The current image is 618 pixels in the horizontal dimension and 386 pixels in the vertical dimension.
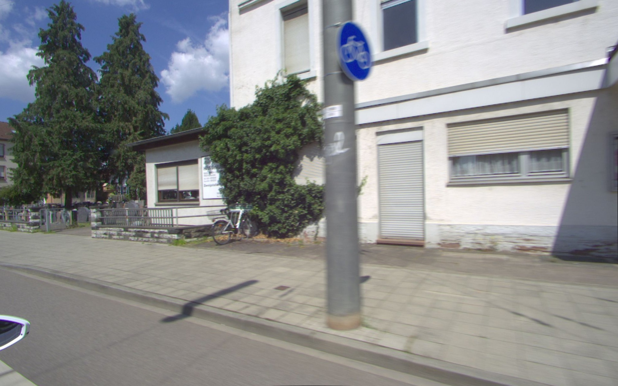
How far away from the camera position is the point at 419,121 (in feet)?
24.4

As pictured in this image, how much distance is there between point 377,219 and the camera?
8.04m

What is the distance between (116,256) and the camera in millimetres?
7728

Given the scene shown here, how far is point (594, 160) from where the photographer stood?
19.2 feet

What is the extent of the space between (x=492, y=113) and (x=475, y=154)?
0.88m

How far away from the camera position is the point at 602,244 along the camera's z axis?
5.80 metres

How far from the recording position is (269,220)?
9414 millimetres

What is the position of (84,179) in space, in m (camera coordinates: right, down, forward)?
(-16.05, -1.35, 22.51)

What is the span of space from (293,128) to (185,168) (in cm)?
532

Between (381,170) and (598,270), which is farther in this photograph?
(381,170)

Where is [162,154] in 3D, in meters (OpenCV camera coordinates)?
(-5.88, -1.69, 12.64)

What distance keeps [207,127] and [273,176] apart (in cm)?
297

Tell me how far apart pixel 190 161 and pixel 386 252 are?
8.23m

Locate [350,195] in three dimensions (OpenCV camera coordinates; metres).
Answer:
(0.43, -0.04, 3.30)

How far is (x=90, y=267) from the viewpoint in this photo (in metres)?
6.66

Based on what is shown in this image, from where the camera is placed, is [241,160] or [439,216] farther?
[241,160]

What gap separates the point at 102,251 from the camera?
8.61 meters

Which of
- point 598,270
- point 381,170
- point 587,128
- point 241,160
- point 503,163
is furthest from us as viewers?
point 503,163

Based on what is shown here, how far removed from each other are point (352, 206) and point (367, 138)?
514 centimetres

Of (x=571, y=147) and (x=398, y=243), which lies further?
(x=398, y=243)

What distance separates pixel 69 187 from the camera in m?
22.3

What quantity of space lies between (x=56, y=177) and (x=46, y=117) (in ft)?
15.6

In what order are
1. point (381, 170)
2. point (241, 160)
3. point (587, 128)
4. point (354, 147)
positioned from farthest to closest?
point (241, 160), point (381, 170), point (587, 128), point (354, 147)
